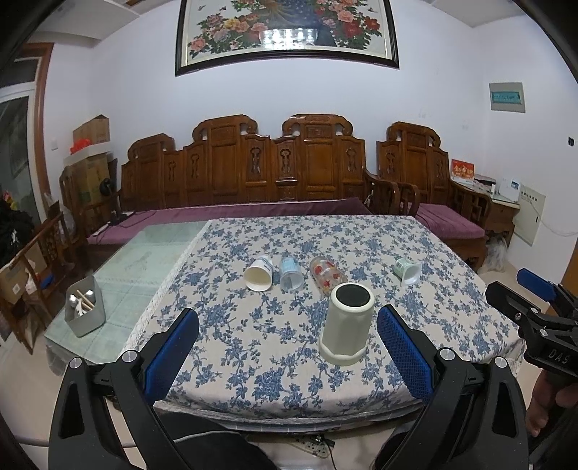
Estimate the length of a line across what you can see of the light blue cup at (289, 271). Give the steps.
True size ~ 8.6 cm
Endpoints: (286, 256), (293, 289)
Apparent size = sqrt((293 - 286)**2 + (289 - 256)**2) = 34 px
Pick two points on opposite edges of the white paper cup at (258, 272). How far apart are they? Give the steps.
True size ~ 6.9 cm
Endpoints: (244, 271), (272, 274)
Apparent size = sqrt((272 - 244)**2 + (274 - 271)**2) = 28 px
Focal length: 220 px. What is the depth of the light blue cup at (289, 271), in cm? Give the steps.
Distance from the camera = focal length * true size / apparent size = 220 * 8.6 / 34 = 55.6 cm
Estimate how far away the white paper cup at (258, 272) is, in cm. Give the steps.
Distance from the camera = focal length * true size / apparent size = 220 * 6.9 / 28 = 54.2 cm
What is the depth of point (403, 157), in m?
1.476
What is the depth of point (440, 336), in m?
0.366
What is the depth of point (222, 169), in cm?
155.7
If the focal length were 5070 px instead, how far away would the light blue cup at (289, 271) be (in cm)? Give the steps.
Distance from the camera = focal length * true size / apparent size = 5070 * 8.6 / 34 = 1282.4 cm
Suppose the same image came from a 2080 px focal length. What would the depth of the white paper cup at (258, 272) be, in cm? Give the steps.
Distance from the camera = focal length * true size / apparent size = 2080 * 6.9 / 28 = 512.6 cm
